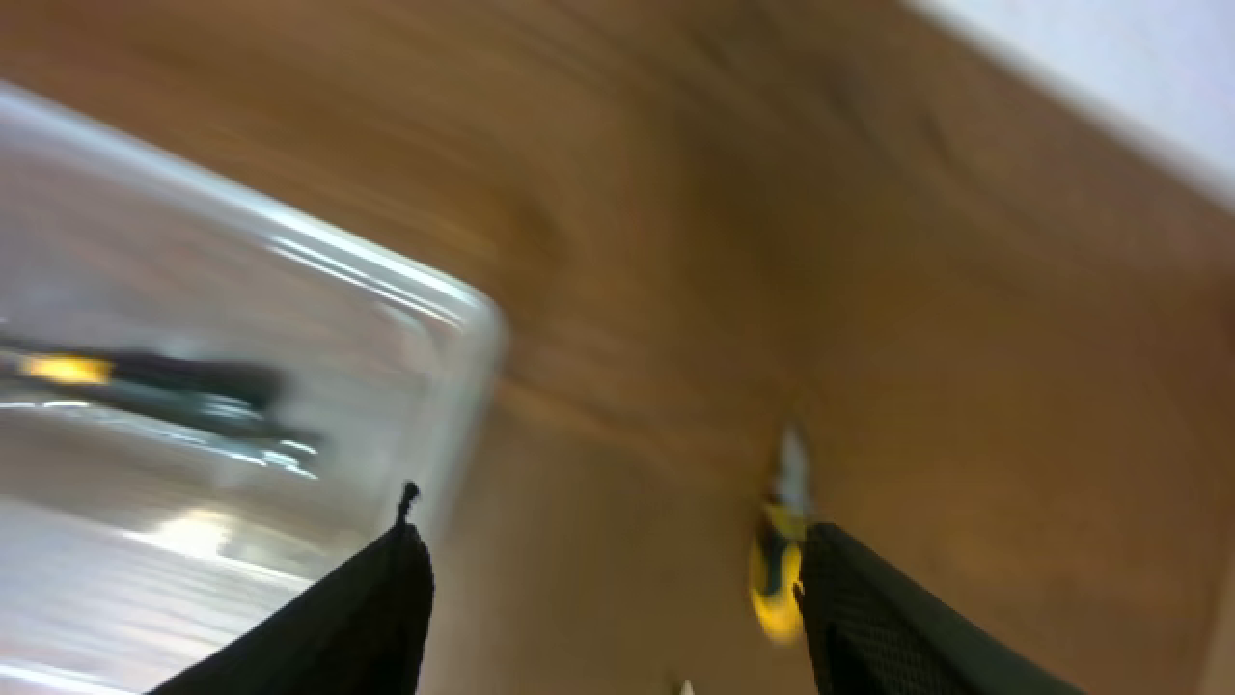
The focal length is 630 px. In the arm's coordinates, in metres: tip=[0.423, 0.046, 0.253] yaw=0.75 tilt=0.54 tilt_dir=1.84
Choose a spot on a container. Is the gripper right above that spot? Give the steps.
Container: at (168, 529)
Spot straight below the gripper: (487, 425)
Error right in the image ≈ -0.156 m
Error up in the image ≈ -0.050 m
Image right, in the arm's axes = (cos(yaw), sin(yaw)) = (cos(0.75), sin(0.75)) = (0.732, 0.682)
Image up, in the arm's axes = (-sin(yaw), cos(yaw)) = (-0.682, 0.732)
Move = error right × image right + error up × image up = -0.156 × (0.732, 0.682) + (-0.050) × (-0.682, 0.732) = (-0.080, -0.143) m
New position = tip + move = (0.423, 0.046) + (-0.080, -0.143) = (0.343, -0.097) m
Distance to move = √((-0.080)² + (-0.143)²) = 0.164 m
Lined up (within 0.02 m)? 0.164 ≥ 0.02, so no
